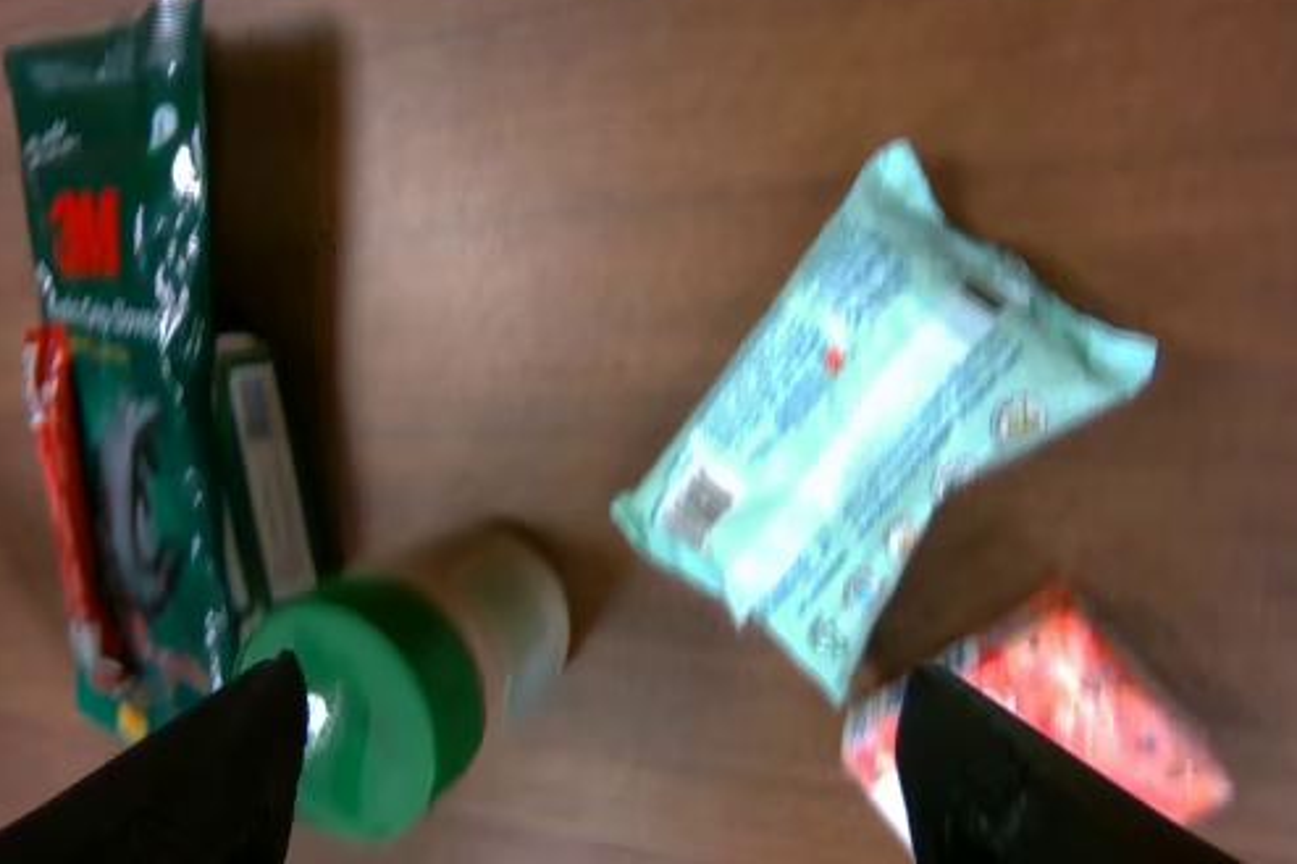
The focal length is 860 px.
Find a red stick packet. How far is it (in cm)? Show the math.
Location: (93, 631)
Opposite edges: (40, 330), (103, 690)
Size in the image = sqrt((103 - 40)^2 + (690 - 330)^2) = 365 px
Real size: about 15.1 cm
Depth = focal length * real size / size in the image = 860 * 15.1 / 365 = 35.6 cm
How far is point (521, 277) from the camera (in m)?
0.272
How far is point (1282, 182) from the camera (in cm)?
19.3
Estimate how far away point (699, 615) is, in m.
0.264
